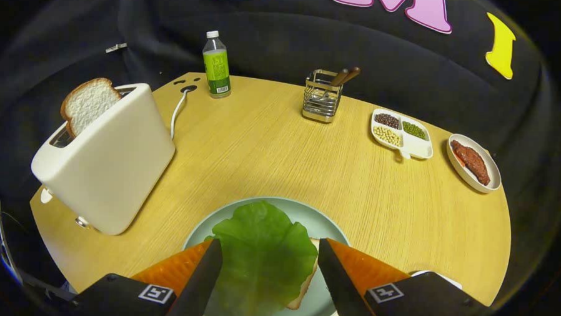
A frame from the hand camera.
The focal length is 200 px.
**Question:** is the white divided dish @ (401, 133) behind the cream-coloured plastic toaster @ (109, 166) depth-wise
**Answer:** Yes

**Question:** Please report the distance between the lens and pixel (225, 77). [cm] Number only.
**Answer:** 48.8

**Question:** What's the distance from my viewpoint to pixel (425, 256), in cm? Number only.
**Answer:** 21.8

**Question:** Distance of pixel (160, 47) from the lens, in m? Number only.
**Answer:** 0.623

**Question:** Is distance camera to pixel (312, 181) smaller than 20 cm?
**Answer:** No

